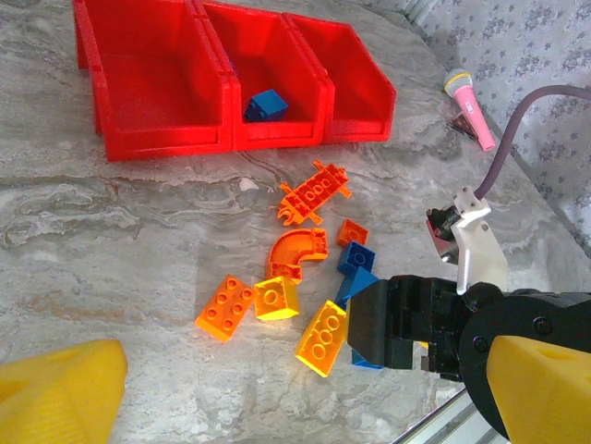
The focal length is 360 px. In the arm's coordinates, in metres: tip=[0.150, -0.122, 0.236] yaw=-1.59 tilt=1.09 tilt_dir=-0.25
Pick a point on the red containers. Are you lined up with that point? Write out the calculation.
Red containers: pixel (157, 83)
Where the gripper would land if it went straight down: (179, 426)
Offset right in the image ≈ -0.093 m
Offset up in the image ≈ 0.345 m
Image right, in the arm's axes = (cos(yaw), sin(yaw)) = (cos(-1.59), sin(-1.59)) = (-0.019, -1.000)
Image up, in the arm's axes = (-sin(yaw), cos(yaw)) = (1.000, -0.019)
Move = offset right × image right + offset up × image up = -0.093 × (-0.019, -1.000) + 0.345 × (1.000, -0.019) = (0.347, 0.086) m
New position = tip + move = (0.150, -0.122) + (0.347, 0.086) = (0.497, -0.036) m
Distance to move = √(0.347² + 0.086²) = 0.357 m
Lined up (within 0.02 m)? 0.357 ≥ 0.02, so no
